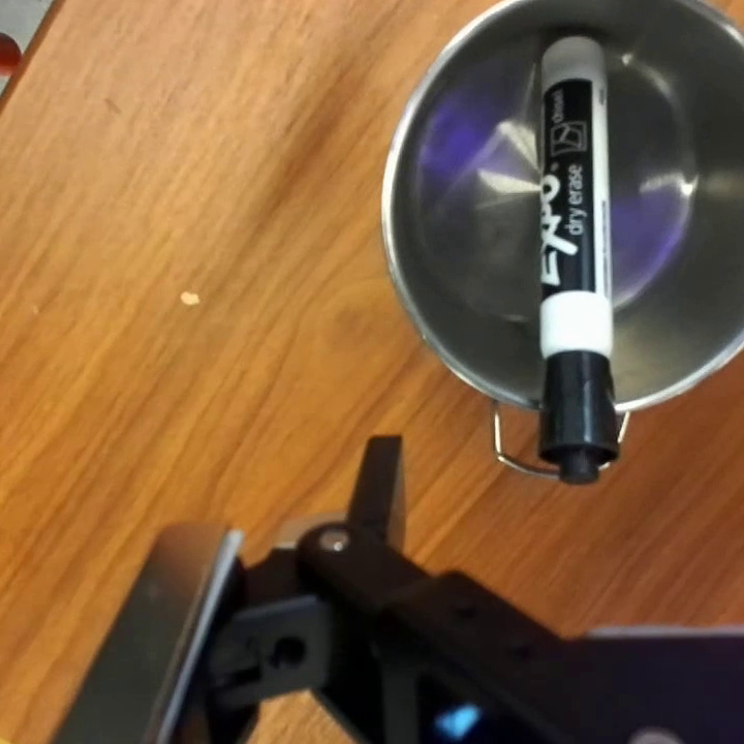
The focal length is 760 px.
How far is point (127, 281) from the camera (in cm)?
23.8
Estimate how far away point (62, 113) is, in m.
0.222
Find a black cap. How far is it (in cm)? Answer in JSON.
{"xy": [579, 420], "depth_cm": 18.8}
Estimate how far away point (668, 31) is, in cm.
20.5
